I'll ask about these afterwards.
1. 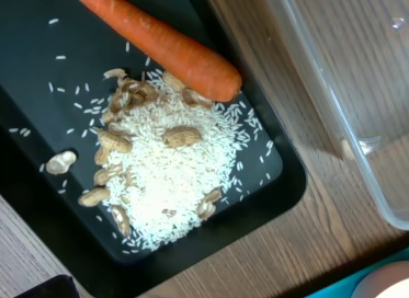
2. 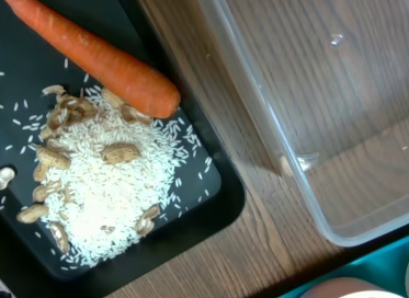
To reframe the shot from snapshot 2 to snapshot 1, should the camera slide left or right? left
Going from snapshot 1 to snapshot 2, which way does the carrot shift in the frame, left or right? left
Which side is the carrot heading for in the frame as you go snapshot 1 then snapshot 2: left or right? left
